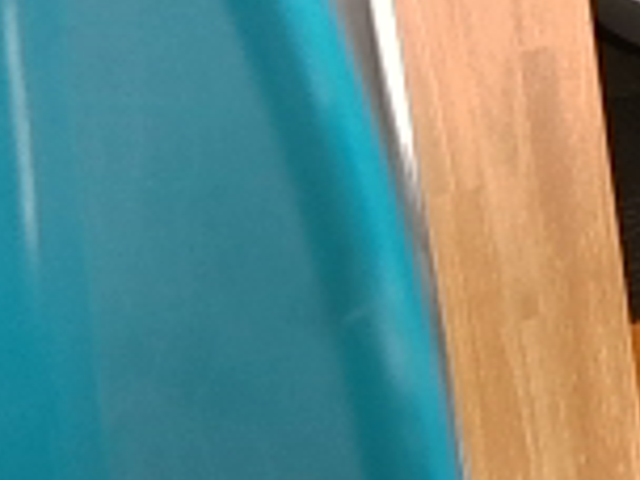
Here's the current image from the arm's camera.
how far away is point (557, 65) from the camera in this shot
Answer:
Roughly 50.4 centimetres
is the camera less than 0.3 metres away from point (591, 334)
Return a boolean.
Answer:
False
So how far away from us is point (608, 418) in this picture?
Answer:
Roughly 52.1 centimetres
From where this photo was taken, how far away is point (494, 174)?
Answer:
Roughly 49.1 centimetres
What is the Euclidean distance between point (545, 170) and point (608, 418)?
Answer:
Roughly 10.7 centimetres
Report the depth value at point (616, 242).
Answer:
Roughly 52.1 centimetres
